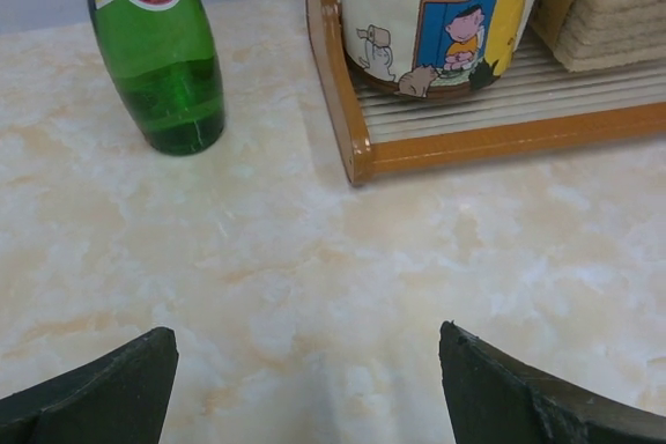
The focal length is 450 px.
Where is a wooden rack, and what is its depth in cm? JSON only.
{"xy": [446, 143], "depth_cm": 27.4}
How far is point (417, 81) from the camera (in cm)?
29.0
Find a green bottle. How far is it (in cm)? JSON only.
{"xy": [163, 75], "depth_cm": 26.2}
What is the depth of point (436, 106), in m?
0.319
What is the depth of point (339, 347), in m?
0.238
